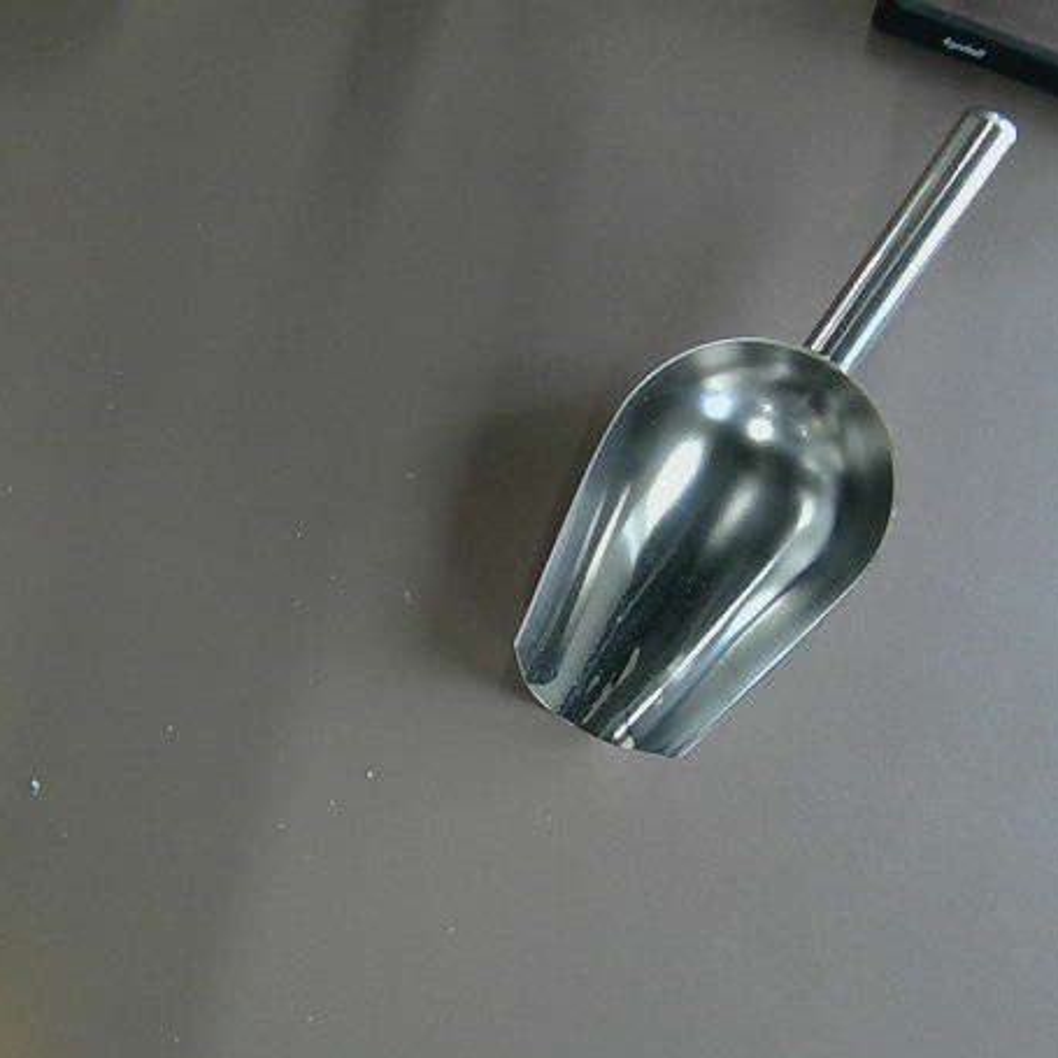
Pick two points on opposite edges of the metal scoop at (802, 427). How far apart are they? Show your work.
Actual span ≈ 7.9 cm
Edges: (671, 362), (891, 472)
Apparent span = sqrt((891 - 671)^2 + (472 - 362)^2) = 246 px
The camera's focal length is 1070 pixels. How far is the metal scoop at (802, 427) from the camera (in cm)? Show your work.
Distance = focal length * actual span / apparent span = 1070 * 7.9 / 246 = 34.4 cm
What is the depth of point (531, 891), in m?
0.377
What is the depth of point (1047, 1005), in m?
0.391
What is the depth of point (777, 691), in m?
0.385
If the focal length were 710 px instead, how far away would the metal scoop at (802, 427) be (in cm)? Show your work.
Distance = focal length * actual span / apparent span = 710 * 7.9 / 246 = 22.8 cm
